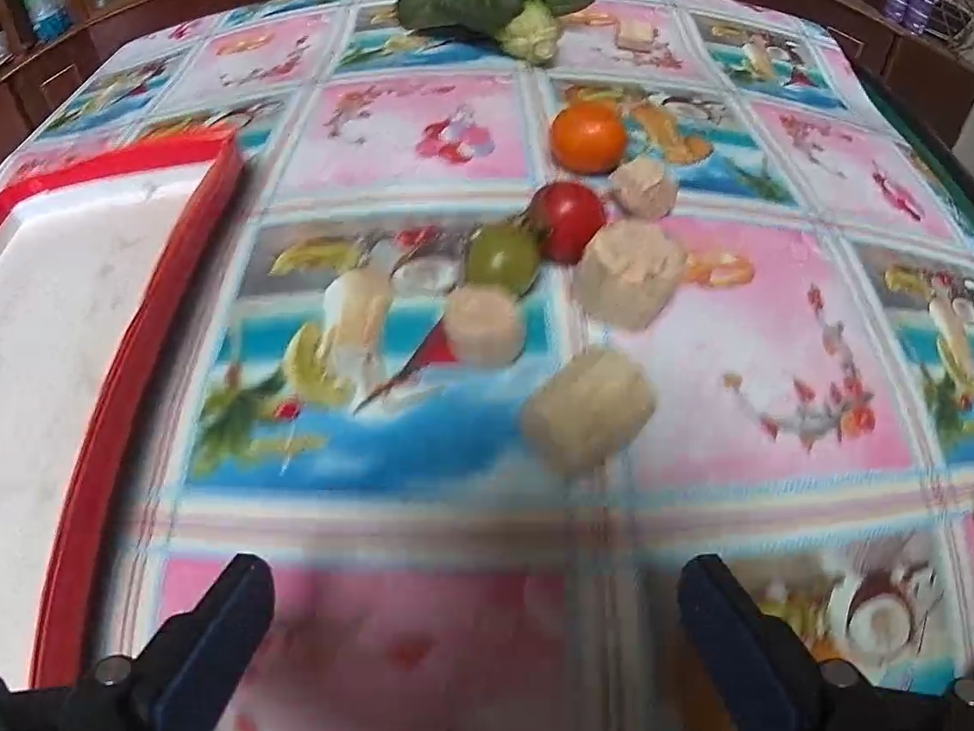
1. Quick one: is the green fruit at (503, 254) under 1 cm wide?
No
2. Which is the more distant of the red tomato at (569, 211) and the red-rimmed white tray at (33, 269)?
The red-rimmed white tray
